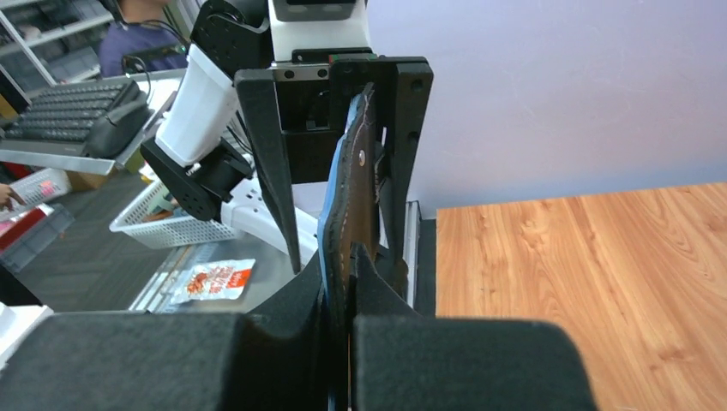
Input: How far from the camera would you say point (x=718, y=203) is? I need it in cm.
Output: About 59.4 centimetres.
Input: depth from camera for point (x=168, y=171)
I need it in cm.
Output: About 45.3 centimetres.
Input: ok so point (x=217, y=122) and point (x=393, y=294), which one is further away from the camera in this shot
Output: Point (x=217, y=122).
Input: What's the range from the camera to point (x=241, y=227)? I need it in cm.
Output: About 49.7 centimetres.
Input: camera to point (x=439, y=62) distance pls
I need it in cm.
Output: About 61.6 centimetres.
